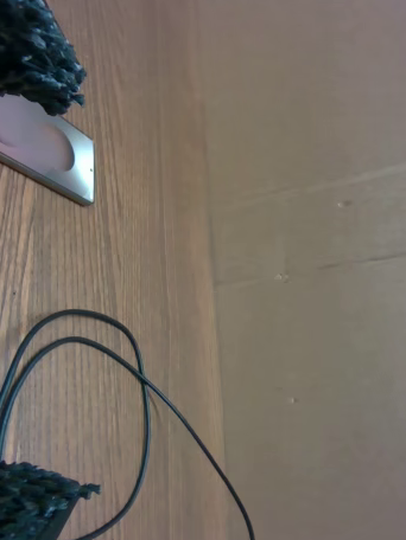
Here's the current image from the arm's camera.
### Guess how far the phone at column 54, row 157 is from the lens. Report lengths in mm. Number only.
359

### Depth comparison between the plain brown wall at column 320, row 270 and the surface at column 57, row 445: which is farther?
plain brown wall at column 320, row 270

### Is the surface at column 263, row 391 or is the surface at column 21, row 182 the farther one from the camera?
surface at column 263, row 391

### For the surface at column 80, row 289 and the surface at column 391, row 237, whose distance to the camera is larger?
surface at column 391, row 237

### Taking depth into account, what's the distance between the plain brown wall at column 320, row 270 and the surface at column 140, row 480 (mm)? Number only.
389

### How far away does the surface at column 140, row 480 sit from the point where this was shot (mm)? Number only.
386

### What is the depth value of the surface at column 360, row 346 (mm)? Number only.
543

